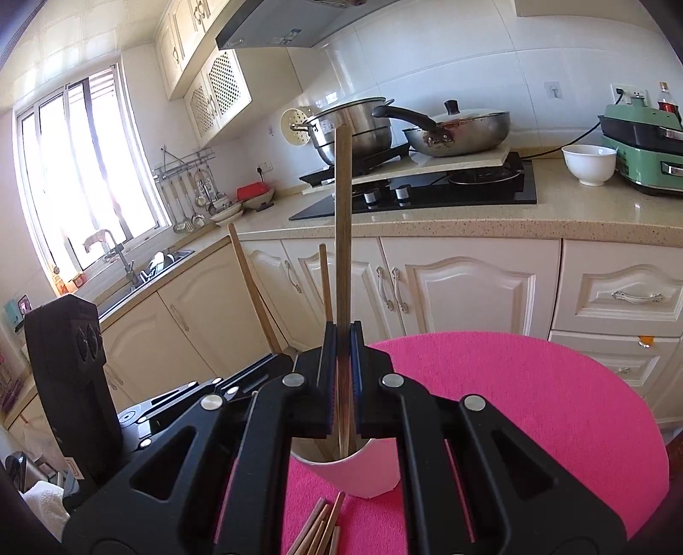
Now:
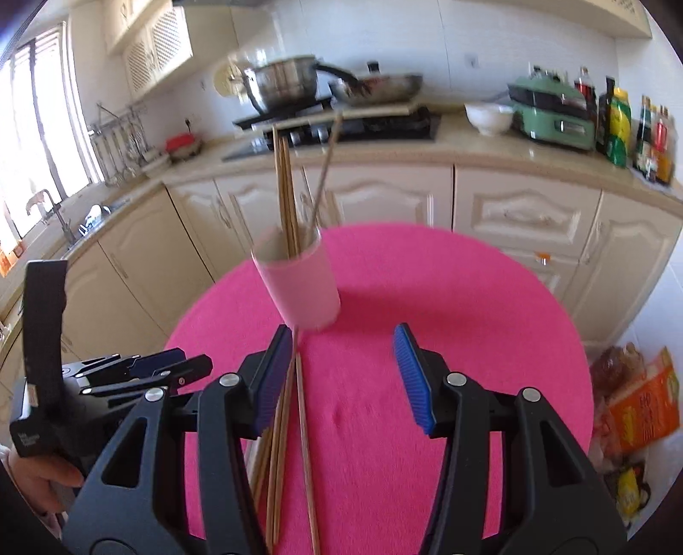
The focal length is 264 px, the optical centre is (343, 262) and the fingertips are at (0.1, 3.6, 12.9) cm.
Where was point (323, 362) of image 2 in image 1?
[366, 540]
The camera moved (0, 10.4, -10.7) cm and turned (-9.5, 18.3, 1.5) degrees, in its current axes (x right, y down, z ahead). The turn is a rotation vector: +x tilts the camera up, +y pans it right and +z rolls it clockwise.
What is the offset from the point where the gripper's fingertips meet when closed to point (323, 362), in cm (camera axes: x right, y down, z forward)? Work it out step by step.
Match in image 1: (366, 540)
Lens distortion: too large to triangulate
Depth ≈ 27.0 cm
Right of the camera ≈ -2.2 cm
Down from the camera ≈ 10.8 cm
Offset = (right, down, depth) - fingertips = (-2.2, 10.8, 27.0) - (0.1, 3.6, 12.9) = (-2.3, 7.2, 14.1) cm
If I closed now, would that point be between the fingertips? no
